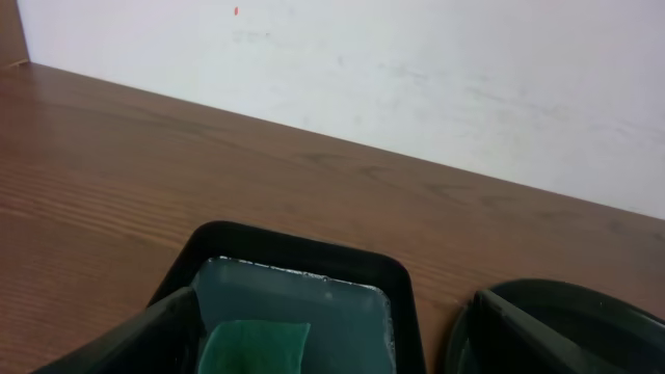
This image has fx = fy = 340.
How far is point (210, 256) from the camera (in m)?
0.301
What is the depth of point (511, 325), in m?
0.074
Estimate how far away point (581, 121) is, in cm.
56.1
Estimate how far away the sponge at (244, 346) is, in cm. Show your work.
Actual span ≈ 6.5 cm
Edges: (205, 346), (304, 346)
Apparent span = 304 − 205 = 99 px
Depth = focal length × actual span / apparent span = 340 × 6.5 / 99 = 22.3 cm
